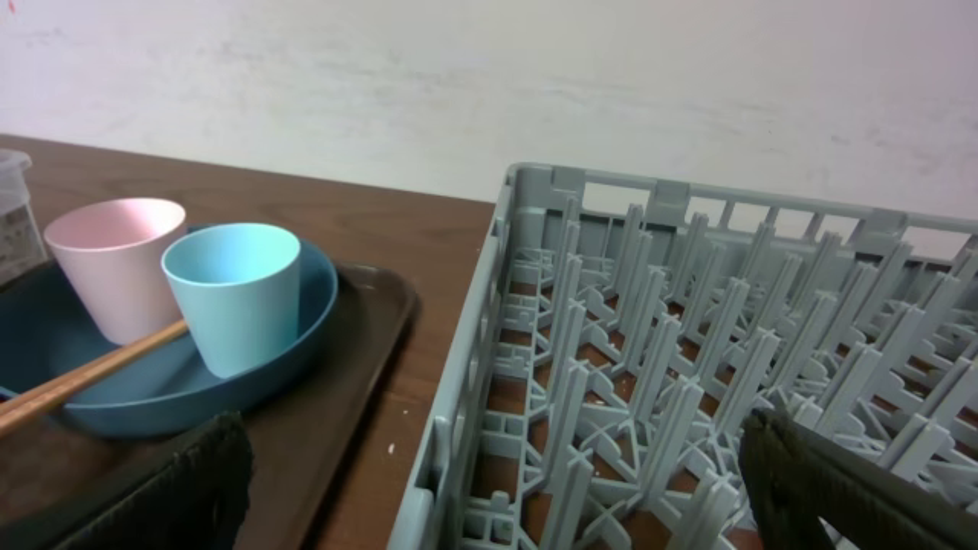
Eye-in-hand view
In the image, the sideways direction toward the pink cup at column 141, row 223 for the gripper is left.
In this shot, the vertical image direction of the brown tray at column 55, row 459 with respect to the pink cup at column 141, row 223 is down.
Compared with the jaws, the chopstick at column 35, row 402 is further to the left in the image.
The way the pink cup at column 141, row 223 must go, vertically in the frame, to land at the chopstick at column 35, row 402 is down.
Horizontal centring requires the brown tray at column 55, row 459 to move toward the right.
